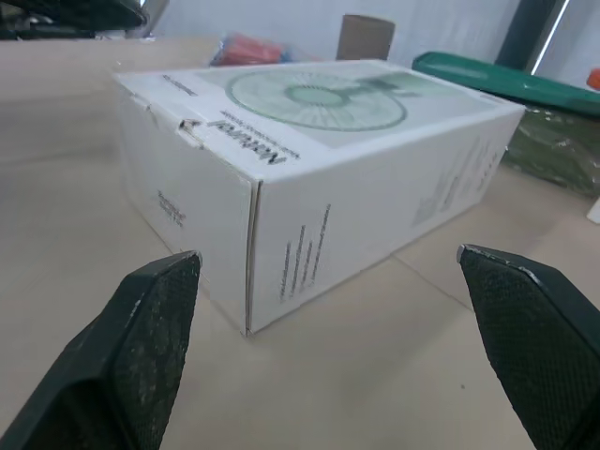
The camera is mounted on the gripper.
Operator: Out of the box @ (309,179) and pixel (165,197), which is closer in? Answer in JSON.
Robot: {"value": "box @ (309,179)"}
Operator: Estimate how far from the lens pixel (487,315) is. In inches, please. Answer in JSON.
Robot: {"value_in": 3.4}
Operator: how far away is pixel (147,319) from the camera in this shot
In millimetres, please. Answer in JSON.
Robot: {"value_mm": 66}
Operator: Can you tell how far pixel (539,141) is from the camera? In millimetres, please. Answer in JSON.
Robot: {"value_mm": 371}
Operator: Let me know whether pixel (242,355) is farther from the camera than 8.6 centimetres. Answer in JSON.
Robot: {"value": true}
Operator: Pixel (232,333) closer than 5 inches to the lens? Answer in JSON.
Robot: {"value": false}
